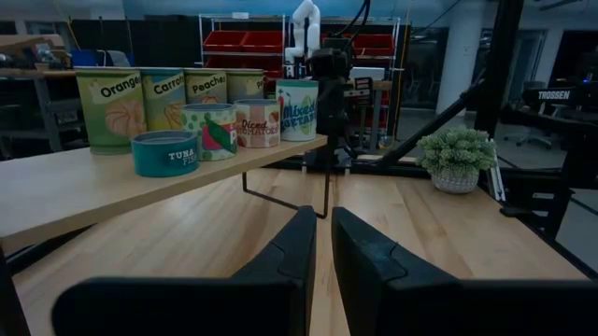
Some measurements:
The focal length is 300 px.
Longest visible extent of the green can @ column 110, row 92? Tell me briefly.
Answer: Physically, the green can @ column 110, row 92 is about 3.8 in in length.
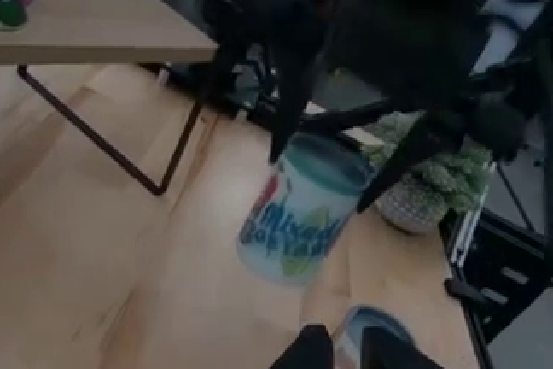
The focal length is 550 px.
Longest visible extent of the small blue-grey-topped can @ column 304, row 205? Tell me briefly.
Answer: Physically, the small blue-grey-topped can @ column 304, row 205 is about 4.1 in in length.
